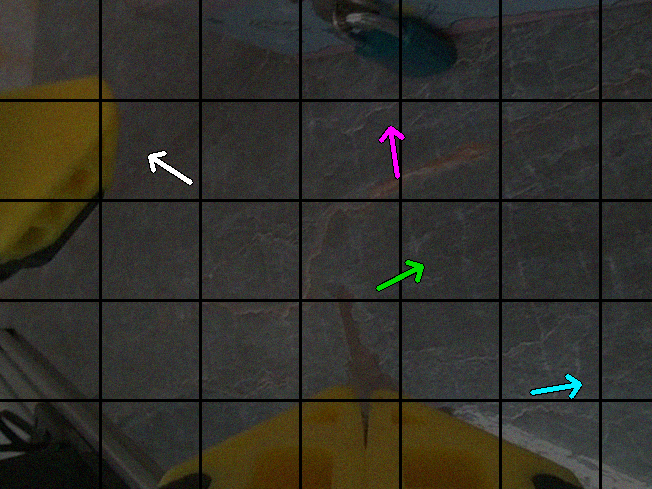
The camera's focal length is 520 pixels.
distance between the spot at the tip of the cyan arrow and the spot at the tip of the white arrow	29.7 cm.
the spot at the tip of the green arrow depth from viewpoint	18.4 cm.
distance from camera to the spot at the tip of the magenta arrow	19.5 cm.
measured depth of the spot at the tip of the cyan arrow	14.2 cm.
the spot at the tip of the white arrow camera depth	35.2 cm.
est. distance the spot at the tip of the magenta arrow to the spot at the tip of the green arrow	5.4 cm.
